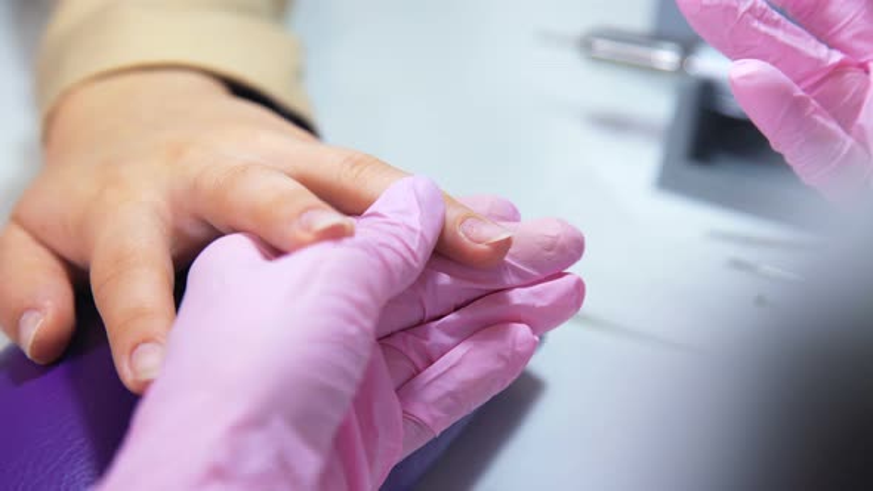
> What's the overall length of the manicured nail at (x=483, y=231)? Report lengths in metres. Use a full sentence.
The span of the manicured nail at (x=483, y=231) along its longest direction is 0.012 m.
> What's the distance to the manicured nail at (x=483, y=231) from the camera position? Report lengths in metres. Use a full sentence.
The depth of the manicured nail at (x=483, y=231) is 0.255 m.
